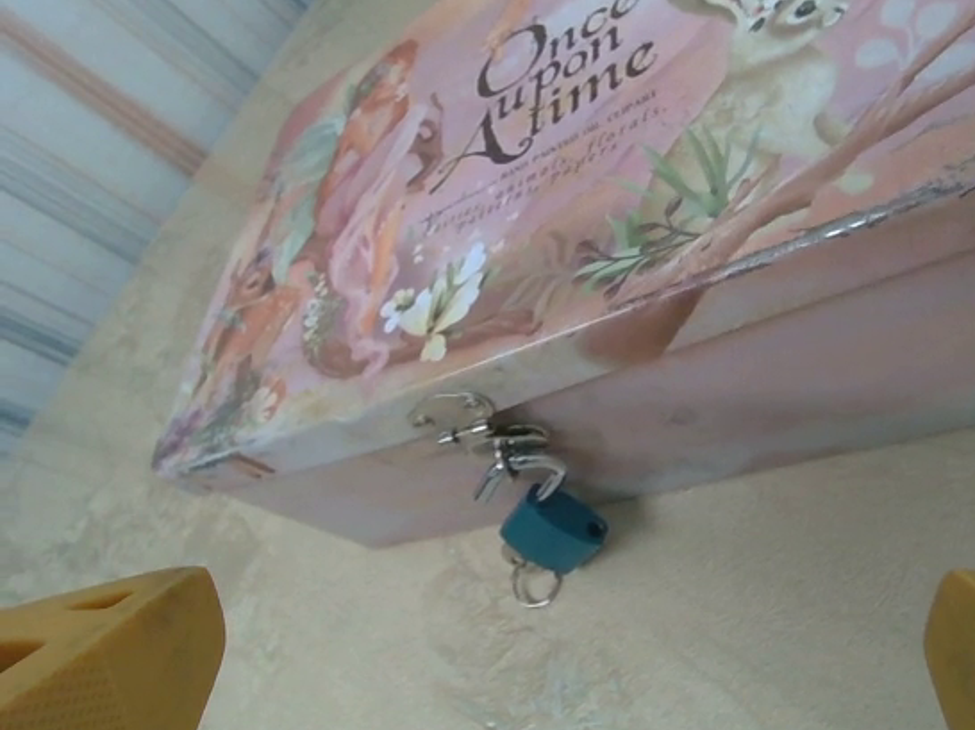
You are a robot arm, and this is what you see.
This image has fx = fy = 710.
The padlock at (554, 530) sideways from the fingers: how far (centimeters)? Tell me briefly. Answer: Roughly 0.5 cm to the left for the padlock at (554, 530).
I need the approach-axis distance from the fingertips to the padlock at (554, 530). (Unit: centimeters) Tell me briefly. Answer: 8.0 cm from the fingertips.
